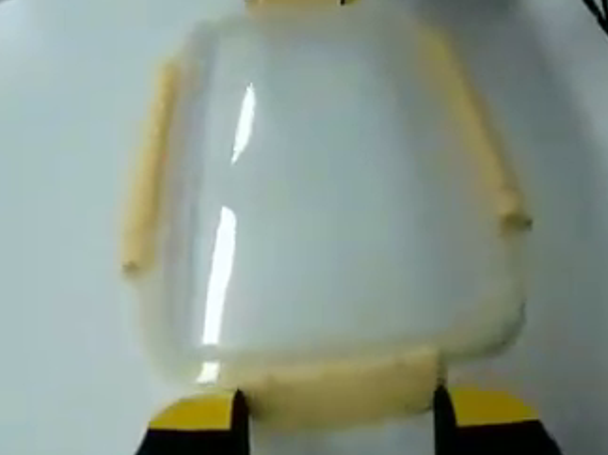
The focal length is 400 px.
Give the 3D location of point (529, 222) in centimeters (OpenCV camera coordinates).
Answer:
(9.3, -0.1, 14.5)

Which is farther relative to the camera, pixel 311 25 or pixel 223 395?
pixel 311 25

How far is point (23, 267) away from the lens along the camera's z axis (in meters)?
0.162

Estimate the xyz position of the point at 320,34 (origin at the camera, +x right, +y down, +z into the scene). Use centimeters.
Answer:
(0.8, -11.1, 21.0)

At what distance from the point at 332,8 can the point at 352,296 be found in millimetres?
182

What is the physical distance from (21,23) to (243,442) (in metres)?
0.433

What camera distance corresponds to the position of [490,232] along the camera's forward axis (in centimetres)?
14.5

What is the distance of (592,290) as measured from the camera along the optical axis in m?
0.129

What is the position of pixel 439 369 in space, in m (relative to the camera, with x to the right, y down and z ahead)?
(0.044, 0.048, 0.121)

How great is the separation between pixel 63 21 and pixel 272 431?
0.355 m

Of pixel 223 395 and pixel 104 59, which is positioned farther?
pixel 104 59

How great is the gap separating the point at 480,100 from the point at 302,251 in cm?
11.7

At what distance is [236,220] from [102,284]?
0.214 feet

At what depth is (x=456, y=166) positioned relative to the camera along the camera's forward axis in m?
0.161

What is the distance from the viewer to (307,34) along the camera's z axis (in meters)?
0.211

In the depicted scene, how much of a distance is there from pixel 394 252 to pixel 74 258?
141 mm

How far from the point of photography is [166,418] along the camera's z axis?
0.091m

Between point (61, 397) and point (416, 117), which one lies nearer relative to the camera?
point (61, 397)

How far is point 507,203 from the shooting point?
15.0 centimetres

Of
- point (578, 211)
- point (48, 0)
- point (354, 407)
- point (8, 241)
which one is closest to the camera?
point (354, 407)

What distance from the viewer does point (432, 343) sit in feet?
0.425

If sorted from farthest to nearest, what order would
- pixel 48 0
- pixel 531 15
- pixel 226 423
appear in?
pixel 48 0 > pixel 531 15 > pixel 226 423

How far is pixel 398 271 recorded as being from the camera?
0.143m
